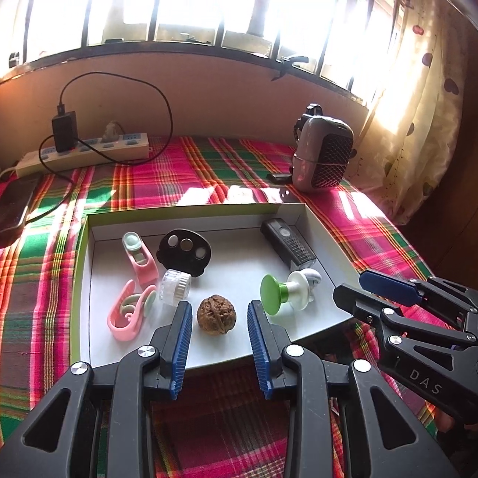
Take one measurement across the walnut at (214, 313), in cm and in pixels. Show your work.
Actual size ~ 2.9 cm
Edges: (209, 297), (222, 334)
Size in pixels = sqrt((222 - 209)**2 + (334 - 297)**2) = 39 px
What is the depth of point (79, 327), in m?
0.127
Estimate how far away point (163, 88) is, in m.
0.368
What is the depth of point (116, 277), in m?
0.184
